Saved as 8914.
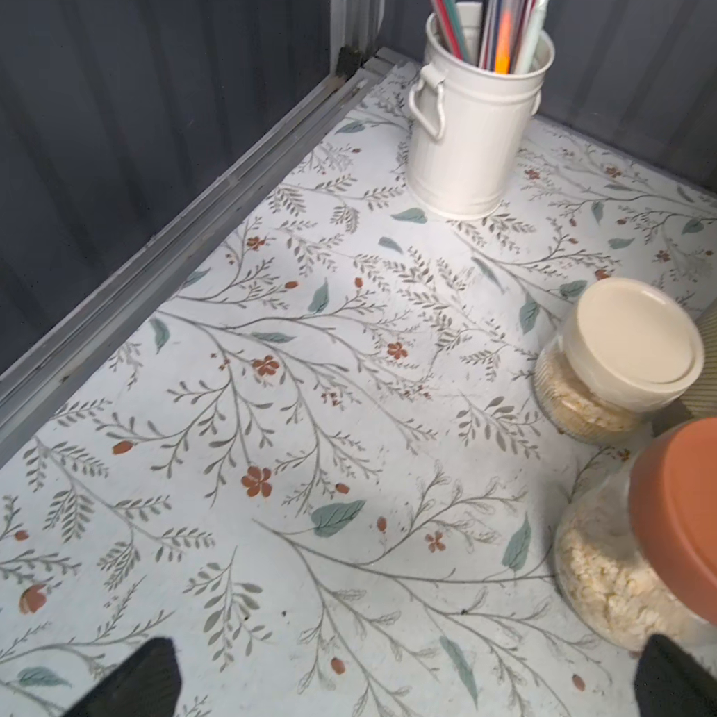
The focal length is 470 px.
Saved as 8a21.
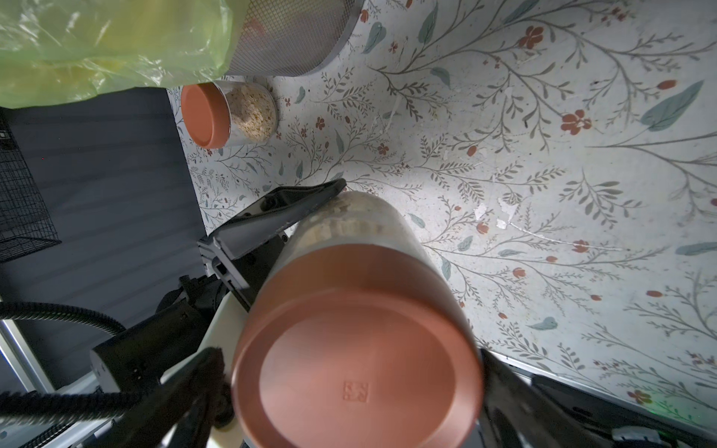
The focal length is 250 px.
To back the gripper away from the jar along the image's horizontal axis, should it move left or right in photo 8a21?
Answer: right
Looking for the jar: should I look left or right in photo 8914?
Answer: right
